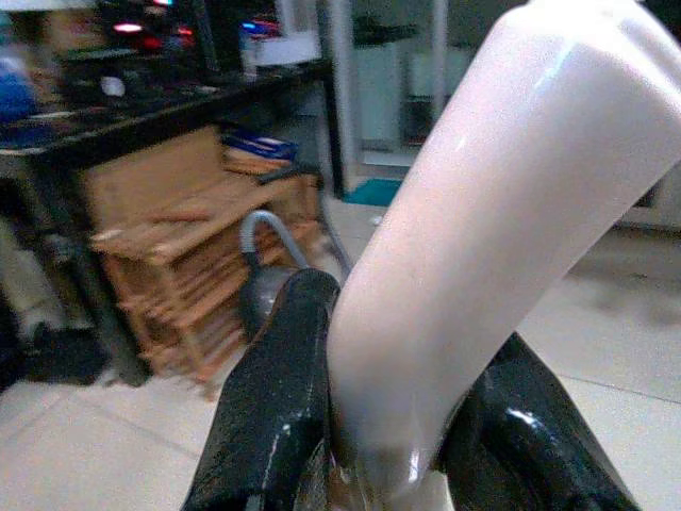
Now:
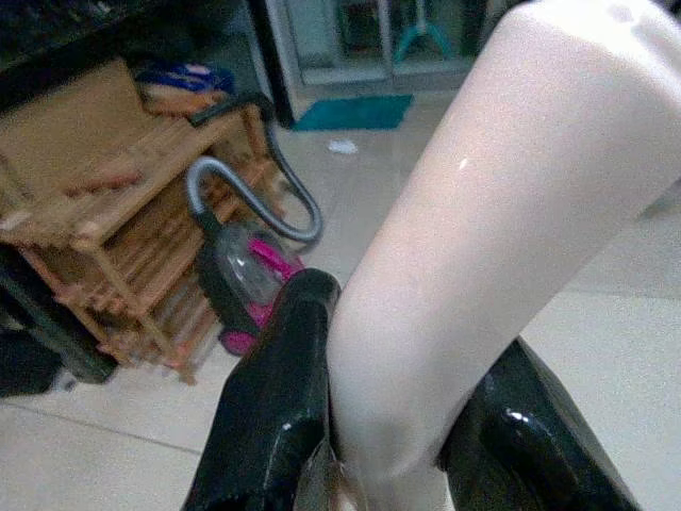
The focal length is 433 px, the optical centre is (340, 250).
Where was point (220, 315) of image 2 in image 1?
[248, 343]
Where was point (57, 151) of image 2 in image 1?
[150, 188]
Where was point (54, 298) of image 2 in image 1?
[118, 304]
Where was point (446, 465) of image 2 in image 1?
on the gripper
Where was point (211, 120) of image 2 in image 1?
[273, 182]
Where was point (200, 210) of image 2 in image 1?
[251, 249]
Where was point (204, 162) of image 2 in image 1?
[261, 213]
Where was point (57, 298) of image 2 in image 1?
[121, 304]
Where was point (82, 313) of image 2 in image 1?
[138, 319]
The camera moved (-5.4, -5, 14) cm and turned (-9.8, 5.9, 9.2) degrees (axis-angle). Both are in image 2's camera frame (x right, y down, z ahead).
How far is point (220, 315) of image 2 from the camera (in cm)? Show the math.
Same point in image 1: (248, 343)
Lens distortion: small
Corrected for the turn = (248, 343) rotated by (9.8, -5.9, -9.2) degrees = (214, 286)
Parallax in y = 286 - 315 = -29 px
Pixels from centre = 286 - 250 = 36 px
Depth = (focal length * move down - pixels from centre * move ahead) / parallax = (433 * (-5) - 36 * 14) / (-29) = (-2165 - 504) / (-29) = -2669 / (-29) = 92.0 cm
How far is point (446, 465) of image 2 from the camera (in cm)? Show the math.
Same point in image 1: it moves with the camera, so can't triangulate
Estimated depth: about 7.1 cm
